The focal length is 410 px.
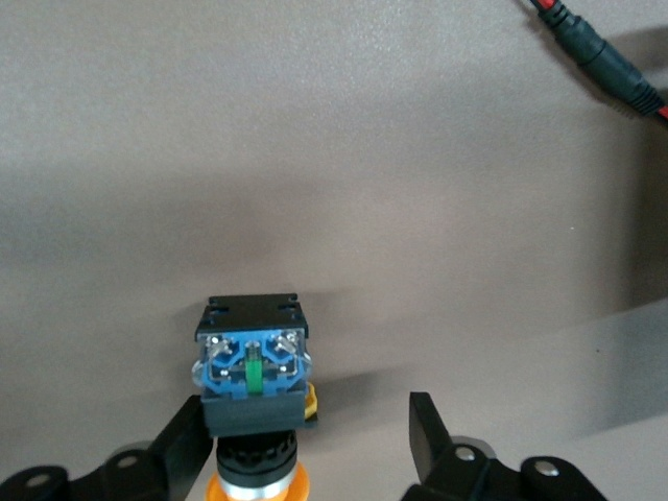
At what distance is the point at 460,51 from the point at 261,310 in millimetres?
111

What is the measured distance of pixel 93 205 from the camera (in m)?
0.13

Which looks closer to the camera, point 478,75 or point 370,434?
point 478,75

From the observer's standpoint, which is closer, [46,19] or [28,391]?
[46,19]

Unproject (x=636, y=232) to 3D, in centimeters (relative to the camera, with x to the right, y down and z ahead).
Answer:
(13.1, -1.0, 17.5)

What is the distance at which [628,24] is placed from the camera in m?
0.14

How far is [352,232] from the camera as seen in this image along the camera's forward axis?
5.90 inches

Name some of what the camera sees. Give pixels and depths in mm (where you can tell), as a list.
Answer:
- cable plug (605, 57)
- yellow-capped button (252, 359): 127 mm

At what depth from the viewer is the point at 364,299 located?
0.16m

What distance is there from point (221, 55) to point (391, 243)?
0.09 m

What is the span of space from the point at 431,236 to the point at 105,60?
122mm

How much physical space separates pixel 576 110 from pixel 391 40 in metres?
0.08

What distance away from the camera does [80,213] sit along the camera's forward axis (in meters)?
0.13

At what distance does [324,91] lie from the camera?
0.434 ft

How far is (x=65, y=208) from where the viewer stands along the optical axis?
0.421 feet

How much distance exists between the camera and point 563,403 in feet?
0.66

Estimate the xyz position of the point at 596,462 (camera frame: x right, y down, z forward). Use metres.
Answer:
(0.141, 0.114, 0.219)
